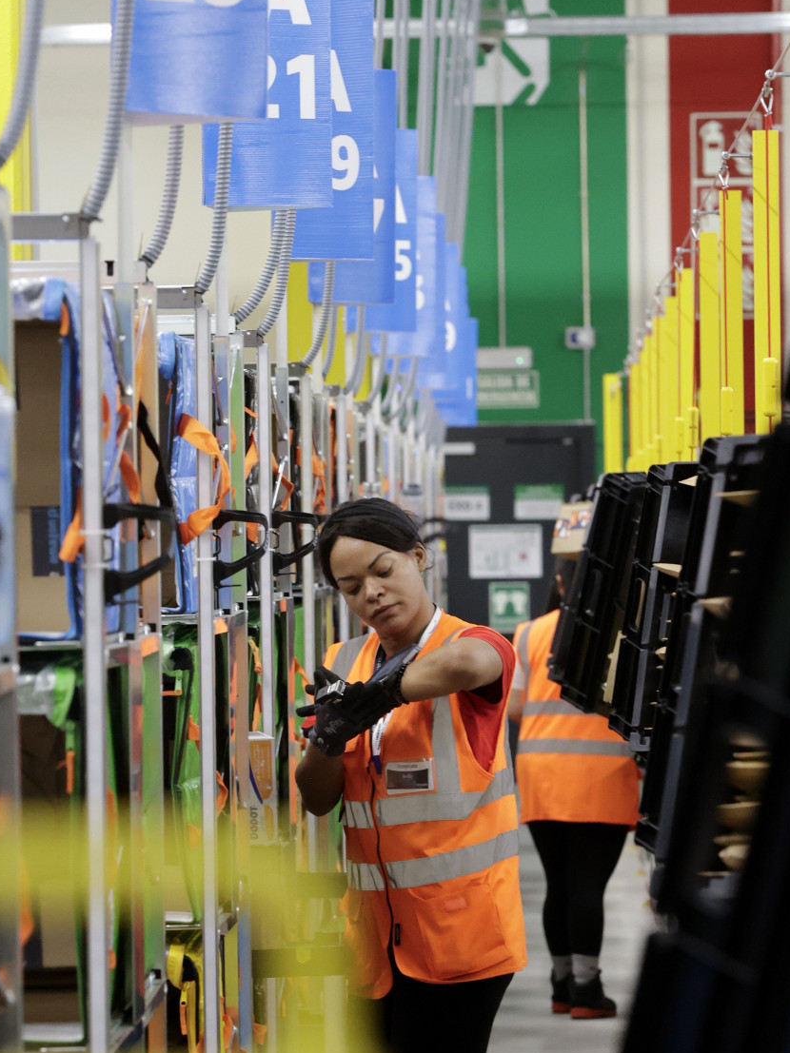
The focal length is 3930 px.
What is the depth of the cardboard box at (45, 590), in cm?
639.8
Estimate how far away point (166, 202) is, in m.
7.44
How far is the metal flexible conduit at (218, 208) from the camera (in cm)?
820.3
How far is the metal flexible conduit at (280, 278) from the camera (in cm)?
1022.7
